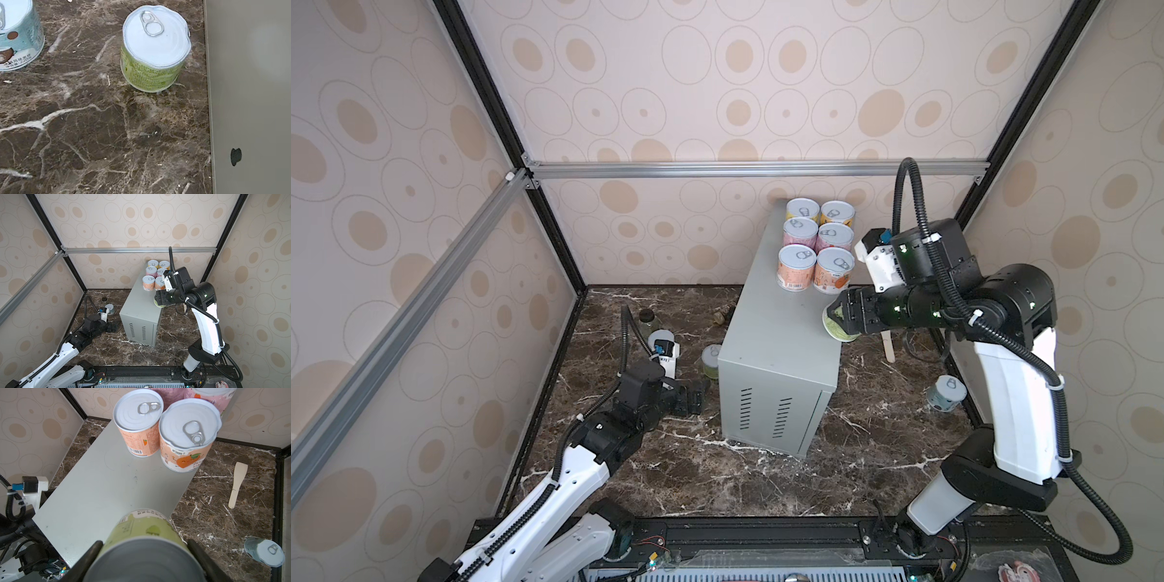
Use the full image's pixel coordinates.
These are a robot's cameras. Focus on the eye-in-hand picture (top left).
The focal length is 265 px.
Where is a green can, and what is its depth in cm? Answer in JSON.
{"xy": [155, 49], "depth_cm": 27.6}
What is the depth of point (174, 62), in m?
0.276
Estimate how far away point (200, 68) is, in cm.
35.1
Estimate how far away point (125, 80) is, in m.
0.318
